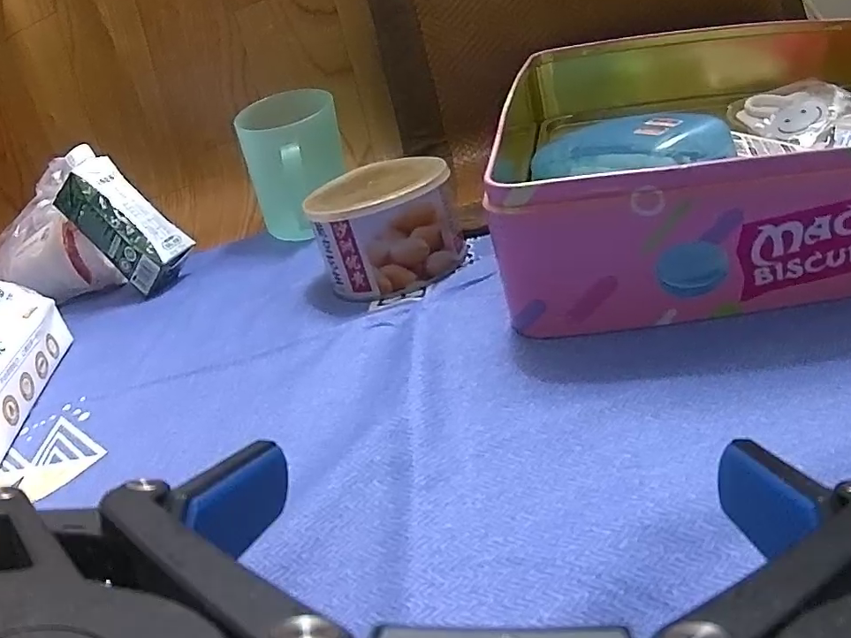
A gripper closing on the paper cup needs an opening of about 7.7 cm.
Comparing the pink tin box and the plastic bag seen at [42, 254], the more distant object is the plastic bag.
The distance between the camera and the paper cup comes out to 34.2 cm.
The distance of the paper cup seen at [386, 230] from the plastic bag seen at [42, 254] is about 36.9 cm.
